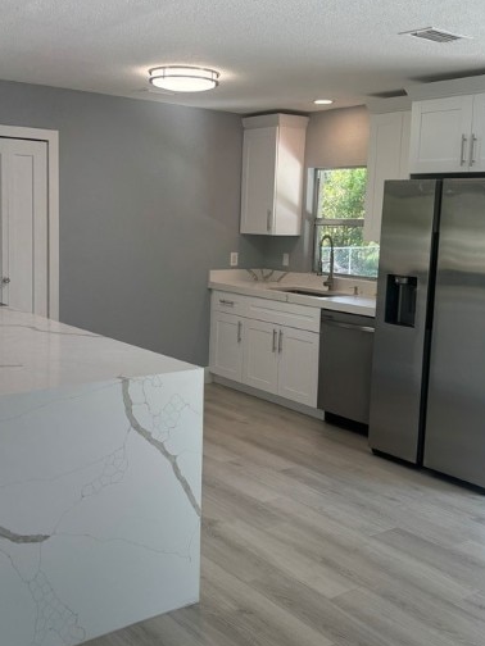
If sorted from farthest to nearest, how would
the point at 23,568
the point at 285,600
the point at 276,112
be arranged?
the point at 276,112 → the point at 285,600 → the point at 23,568

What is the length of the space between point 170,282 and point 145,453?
3508mm

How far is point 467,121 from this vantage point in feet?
13.7

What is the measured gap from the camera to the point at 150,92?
5271 millimetres

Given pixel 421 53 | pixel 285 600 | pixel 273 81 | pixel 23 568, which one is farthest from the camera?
pixel 273 81

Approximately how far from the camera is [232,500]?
12.5 feet

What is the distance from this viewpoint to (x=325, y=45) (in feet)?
11.7

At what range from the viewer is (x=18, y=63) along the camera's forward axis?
432cm

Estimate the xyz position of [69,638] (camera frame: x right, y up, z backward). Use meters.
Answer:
(-0.58, -1.06, -2.51)

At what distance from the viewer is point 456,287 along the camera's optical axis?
403cm

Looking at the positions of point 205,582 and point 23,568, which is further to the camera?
point 205,582

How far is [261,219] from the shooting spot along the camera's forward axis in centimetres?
617

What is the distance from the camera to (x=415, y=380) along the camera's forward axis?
14.1 ft

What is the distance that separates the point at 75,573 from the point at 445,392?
7.90 feet

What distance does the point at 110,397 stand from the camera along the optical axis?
2476mm

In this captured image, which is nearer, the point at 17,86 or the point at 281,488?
the point at 281,488

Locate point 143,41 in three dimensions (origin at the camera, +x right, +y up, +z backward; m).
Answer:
(-0.49, 1.39, -3.60)

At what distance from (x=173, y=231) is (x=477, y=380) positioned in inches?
114

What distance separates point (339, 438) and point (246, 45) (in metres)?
2.59

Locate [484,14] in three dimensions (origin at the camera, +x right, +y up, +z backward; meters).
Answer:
(0.97, 1.24, -2.94)

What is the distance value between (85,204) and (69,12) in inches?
95.3

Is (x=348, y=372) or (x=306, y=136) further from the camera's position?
(x=306, y=136)

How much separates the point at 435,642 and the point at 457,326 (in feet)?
6.11
